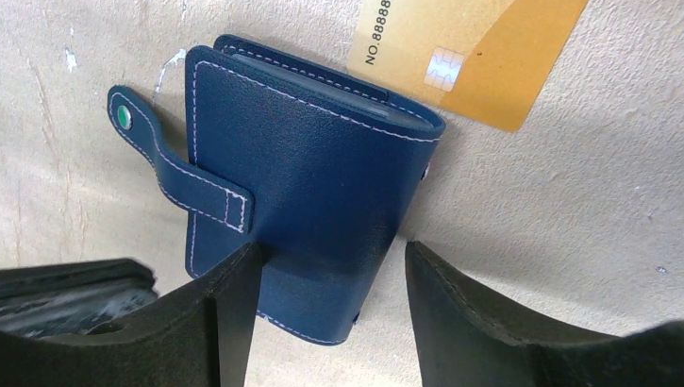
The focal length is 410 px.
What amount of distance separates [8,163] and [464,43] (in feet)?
0.776

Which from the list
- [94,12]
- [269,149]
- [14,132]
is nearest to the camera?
[269,149]

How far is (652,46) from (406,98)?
61mm

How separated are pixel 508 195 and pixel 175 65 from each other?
0.124m

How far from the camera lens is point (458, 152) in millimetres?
128

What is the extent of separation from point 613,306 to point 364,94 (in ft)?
0.353

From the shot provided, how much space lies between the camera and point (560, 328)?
0.235 ft

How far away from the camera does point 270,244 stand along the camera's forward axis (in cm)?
14.6

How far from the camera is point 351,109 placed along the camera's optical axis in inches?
4.25

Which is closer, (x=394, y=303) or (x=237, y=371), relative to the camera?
(x=237, y=371)

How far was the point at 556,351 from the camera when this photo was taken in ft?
0.155

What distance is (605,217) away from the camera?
12.2 centimetres

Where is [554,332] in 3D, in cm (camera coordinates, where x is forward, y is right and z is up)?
(6.8, 3.6, -2.3)

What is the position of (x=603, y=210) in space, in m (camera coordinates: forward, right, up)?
(0.121, 0.078, -0.005)

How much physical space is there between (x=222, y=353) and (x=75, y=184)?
0.513 ft

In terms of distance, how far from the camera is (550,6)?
0.334 feet

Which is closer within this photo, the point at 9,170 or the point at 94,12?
the point at 94,12

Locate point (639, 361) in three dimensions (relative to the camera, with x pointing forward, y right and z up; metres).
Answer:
(0.039, 0.029, -0.016)

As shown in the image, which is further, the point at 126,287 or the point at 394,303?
the point at 394,303

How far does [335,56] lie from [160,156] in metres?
0.068

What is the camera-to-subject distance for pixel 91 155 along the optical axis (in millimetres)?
188

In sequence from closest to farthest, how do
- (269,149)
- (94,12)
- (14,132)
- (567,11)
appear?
(567,11) → (269,149) → (94,12) → (14,132)

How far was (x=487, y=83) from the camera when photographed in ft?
0.378
